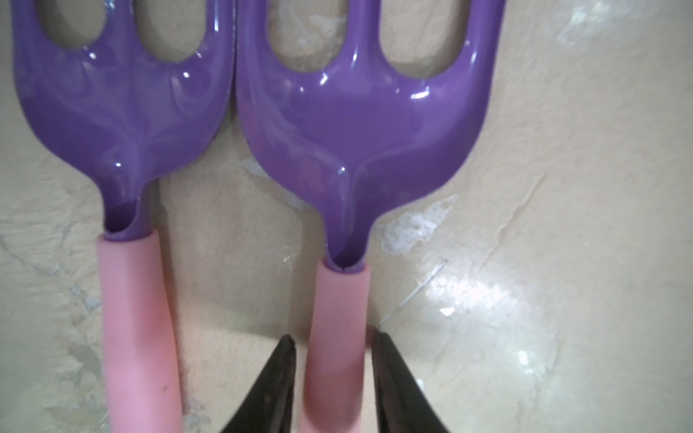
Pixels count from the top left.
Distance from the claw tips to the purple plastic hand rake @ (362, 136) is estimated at 75 millimetres.
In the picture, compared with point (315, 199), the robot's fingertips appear lower.
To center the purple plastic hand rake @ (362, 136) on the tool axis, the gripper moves 7 millimetres right and 74 millimetres up.
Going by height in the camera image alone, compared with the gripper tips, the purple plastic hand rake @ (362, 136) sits higher.
